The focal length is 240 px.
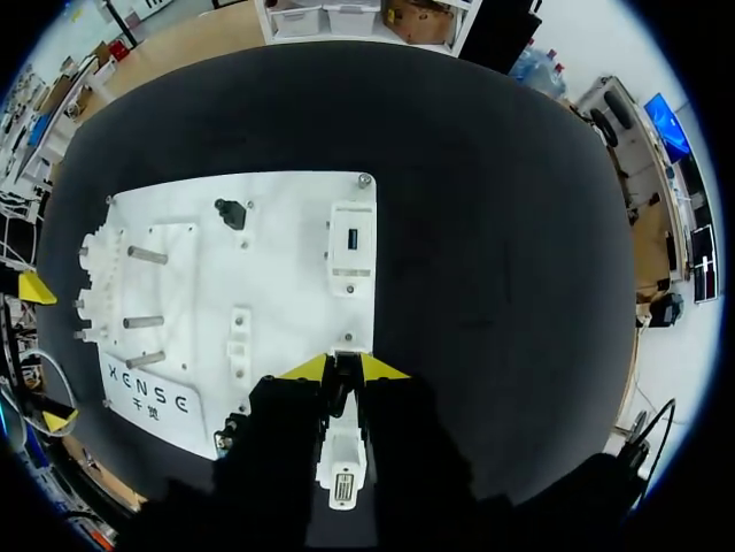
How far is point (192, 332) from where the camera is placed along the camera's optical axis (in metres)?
0.15

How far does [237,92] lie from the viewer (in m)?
0.19

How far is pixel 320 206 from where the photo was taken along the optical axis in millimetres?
167

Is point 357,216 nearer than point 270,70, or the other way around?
point 357,216

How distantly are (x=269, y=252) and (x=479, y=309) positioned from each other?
0.16m

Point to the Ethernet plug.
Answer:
(342,363)

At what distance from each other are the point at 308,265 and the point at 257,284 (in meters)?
0.04

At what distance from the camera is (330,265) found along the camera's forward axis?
14.3 cm

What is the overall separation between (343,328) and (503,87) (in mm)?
337

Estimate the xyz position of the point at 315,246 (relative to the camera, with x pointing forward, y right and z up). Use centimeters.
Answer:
(16.4, -2.7, 1.6)

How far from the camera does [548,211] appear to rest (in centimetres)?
18.0

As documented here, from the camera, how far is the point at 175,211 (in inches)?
6.44

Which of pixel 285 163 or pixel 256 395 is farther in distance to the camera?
pixel 285 163

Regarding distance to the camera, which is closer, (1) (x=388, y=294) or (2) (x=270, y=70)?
(1) (x=388, y=294)

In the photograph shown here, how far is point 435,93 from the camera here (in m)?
0.19

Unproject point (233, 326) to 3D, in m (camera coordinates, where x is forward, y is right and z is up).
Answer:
(0.155, -0.086, -0.040)

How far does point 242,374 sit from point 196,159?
0.633 ft

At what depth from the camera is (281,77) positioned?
0.625 ft
